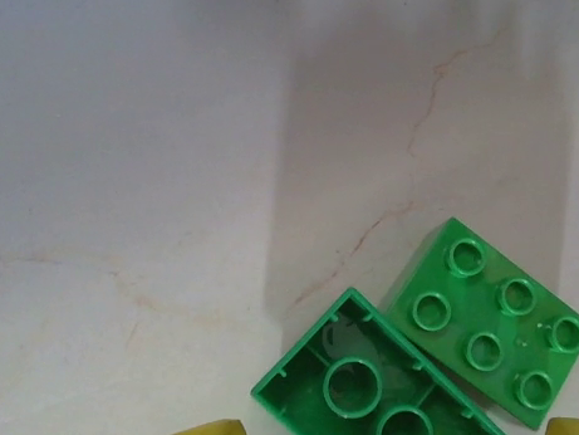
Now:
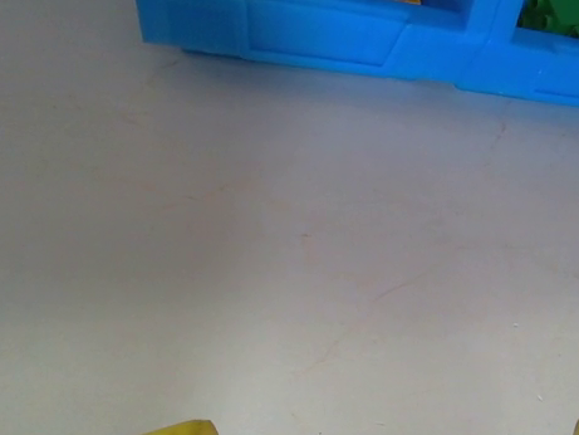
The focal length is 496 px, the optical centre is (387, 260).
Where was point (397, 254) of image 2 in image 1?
out of view
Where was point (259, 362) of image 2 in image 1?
out of view
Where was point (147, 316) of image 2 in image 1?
out of view
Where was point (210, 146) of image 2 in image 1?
out of view
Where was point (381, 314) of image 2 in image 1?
out of view
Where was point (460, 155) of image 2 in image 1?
out of view
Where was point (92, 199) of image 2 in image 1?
out of view
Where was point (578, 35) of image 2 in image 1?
out of view
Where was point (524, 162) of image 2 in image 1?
out of view
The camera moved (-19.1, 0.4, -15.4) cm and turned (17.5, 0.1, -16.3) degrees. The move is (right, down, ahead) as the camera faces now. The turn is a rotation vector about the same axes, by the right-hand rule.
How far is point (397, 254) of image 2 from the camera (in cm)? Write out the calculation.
Same point in image 1: out of view, so can't triangulate
Depth by eye ~ 23.9 cm
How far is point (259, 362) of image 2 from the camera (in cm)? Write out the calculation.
Same point in image 1: out of view, so can't triangulate
Depth by eye ~ 20.0 cm
